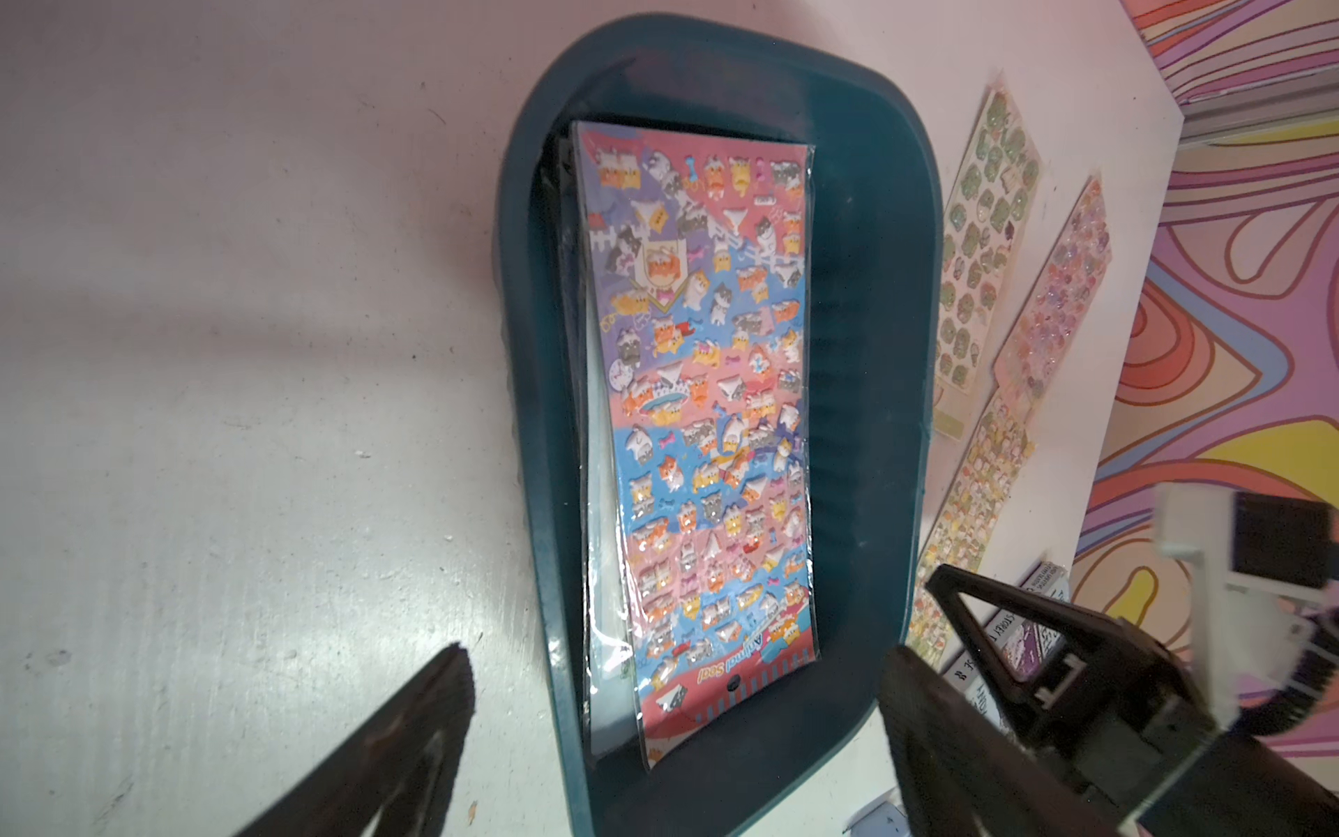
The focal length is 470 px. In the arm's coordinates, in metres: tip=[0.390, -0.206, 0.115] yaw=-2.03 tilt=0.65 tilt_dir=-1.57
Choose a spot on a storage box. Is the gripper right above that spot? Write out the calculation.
Storage box: at (870, 362)
Going straight down, the gripper lands at: (525, 511)
Offset right in the image ≈ 0.146 m
Offset up in the image ≈ 0.047 m
Image right, in the arm's axes = (cos(yaw), sin(yaw)) = (cos(-2.03), sin(-2.03)) = (-0.443, -0.896)
Image up, in the arm's axes = (-sin(yaw), cos(yaw)) = (0.896, -0.443)
Move = offset right * image right + offset up * image up = 0.146 * (-0.443, -0.896) + 0.047 * (0.896, -0.443) = (-0.023, -0.152) m
Goal = tip + move = (0.390, -0.206) + (-0.023, -0.152) = (0.367, -0.358) m
Length of the move = sqrt((-0.023)^2 + (-0.152)^2) = 0.154 m
Lined up (within 0.02 m)? 0.154 >= 0.02, so no
